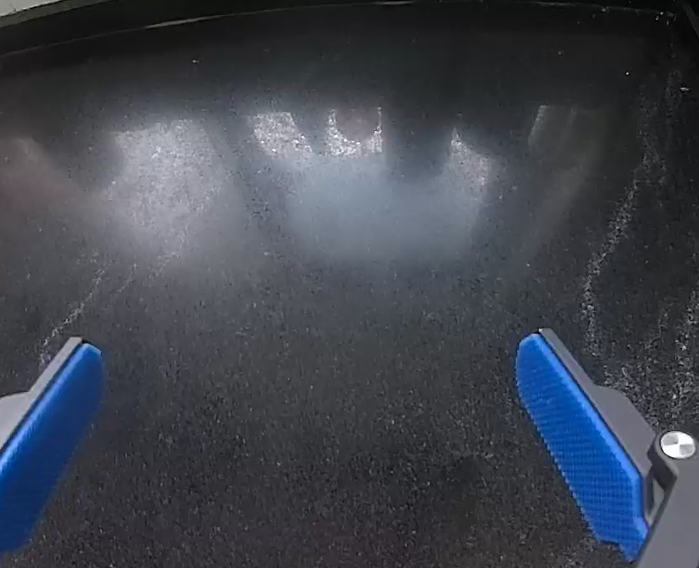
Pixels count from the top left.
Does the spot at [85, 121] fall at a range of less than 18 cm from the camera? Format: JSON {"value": false}
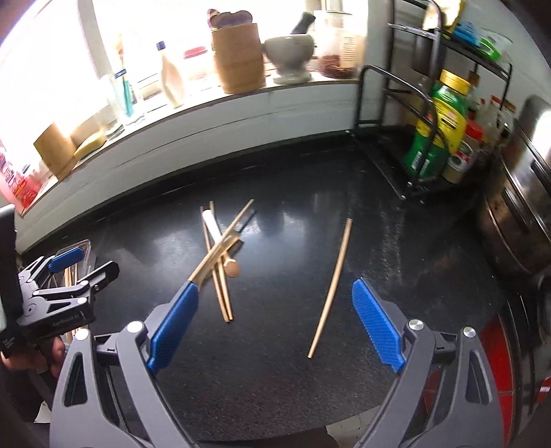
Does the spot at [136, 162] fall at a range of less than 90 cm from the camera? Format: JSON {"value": true}
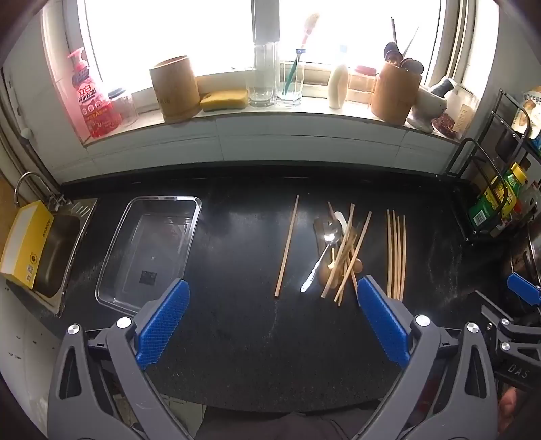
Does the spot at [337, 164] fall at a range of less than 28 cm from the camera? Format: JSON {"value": false}
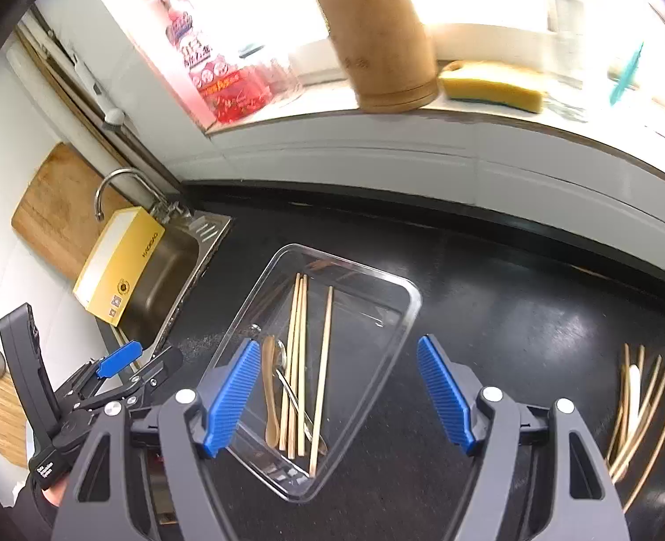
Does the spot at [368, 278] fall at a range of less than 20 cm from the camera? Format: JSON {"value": false}
